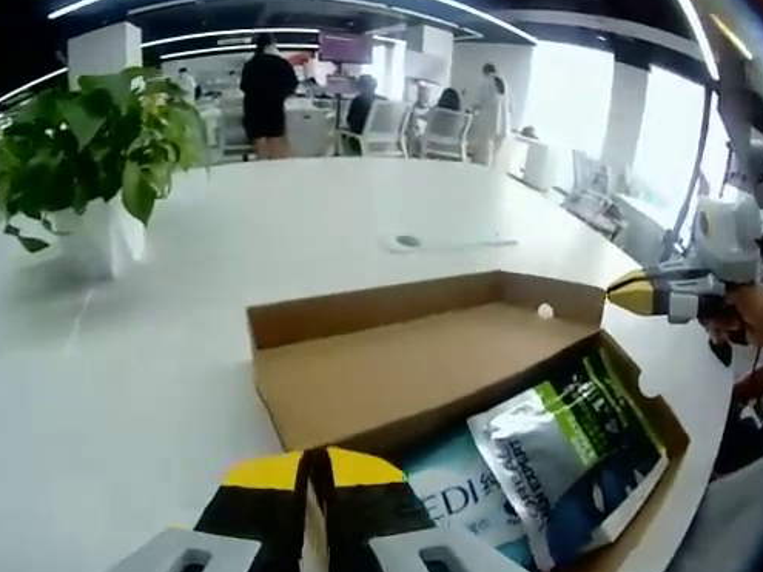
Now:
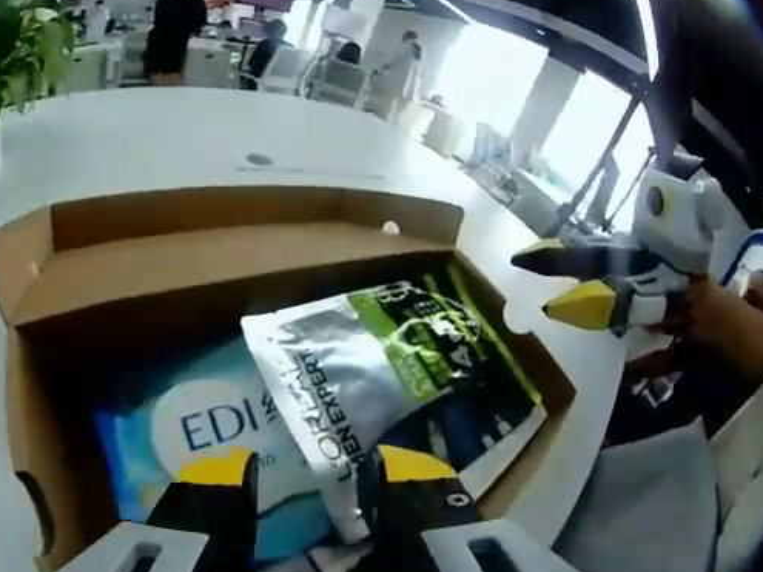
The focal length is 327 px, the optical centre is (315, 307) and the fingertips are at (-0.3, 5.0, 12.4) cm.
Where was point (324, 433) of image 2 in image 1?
[528, 498]
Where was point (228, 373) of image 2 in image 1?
[454, 461]
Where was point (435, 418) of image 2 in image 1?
[597, 478]
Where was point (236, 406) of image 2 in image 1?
[462, 486]
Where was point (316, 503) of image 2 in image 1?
[519, 548]
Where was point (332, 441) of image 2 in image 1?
[532, 503]
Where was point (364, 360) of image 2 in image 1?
[551, 440]
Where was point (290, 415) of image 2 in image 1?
[507, 489]
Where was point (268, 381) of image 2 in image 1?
[491, 466]
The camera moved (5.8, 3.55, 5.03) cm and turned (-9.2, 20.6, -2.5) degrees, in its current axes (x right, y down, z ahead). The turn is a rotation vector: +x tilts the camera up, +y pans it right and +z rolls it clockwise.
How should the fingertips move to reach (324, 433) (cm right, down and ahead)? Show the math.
Same point in image 1: (528, 498)
Lens distortion: too large to triangulate
Depth ≈ 13.8 cm
Right of the camera ≈ 0.4 cm
Down from the camera ≈ 5.6 cm
From the fingertips = (right, down, depth) - fingertips = (0.4, 5.6, 13.8) - (-0.3, 5.0, 12.4) = (0.7, 0.6, 1.4) cm
Between the fingers? maybe
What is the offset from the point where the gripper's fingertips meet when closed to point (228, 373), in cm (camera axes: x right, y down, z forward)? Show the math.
Same point in image 1: (454, 461)
Lens distortion: too large to triangulate
Depth ≈ 15.8 cm
Right of the camera ≈ -4.4 cm
Down from the camera ≈ 3.3 cm
From the fingertips = (right, down, depth) - fingertips = (-4.4, 3.3, 15.8) - (-0.3, 5.0, 12.4) = (-4.1, -1.7, 3.4) cm
Between the fingers? no
